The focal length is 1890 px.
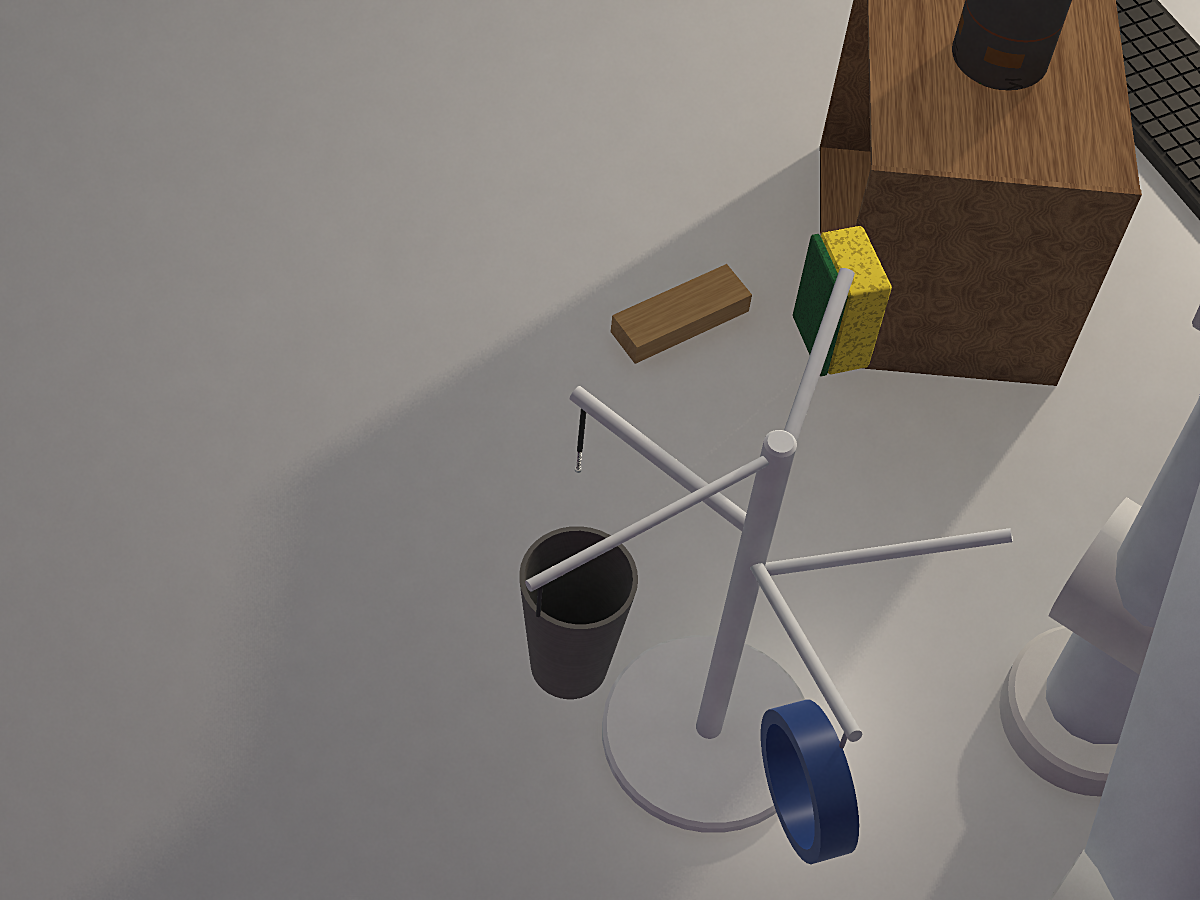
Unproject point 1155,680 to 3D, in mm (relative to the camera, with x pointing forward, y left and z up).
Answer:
(904, -265, -110)

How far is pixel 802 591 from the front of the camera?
4.859 ft

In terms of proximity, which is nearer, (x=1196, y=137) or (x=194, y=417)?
(x=194, y=417)

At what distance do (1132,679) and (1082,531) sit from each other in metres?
0.248

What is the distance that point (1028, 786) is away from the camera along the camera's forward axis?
1399 mm

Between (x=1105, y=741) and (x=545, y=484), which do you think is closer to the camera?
(x=1105, y=741)

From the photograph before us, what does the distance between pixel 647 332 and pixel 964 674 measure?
1.267 feet

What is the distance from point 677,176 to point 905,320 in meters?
0.284

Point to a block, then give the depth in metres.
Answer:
(680,313), 1.600 metres

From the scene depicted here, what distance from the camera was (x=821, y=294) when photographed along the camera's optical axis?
1.236 meters

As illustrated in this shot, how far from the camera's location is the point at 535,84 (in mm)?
1772

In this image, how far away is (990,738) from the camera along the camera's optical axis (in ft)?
4.657

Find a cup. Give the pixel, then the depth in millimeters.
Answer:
(576, 600), 1152 millimeters

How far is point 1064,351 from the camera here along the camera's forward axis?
157.2cm

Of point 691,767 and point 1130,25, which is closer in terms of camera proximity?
point 691,767

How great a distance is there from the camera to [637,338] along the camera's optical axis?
1.582 m

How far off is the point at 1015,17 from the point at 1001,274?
0.206 m

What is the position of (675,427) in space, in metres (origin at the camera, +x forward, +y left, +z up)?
(1.562, -0.062, 0.019)

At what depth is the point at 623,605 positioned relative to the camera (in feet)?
3.520
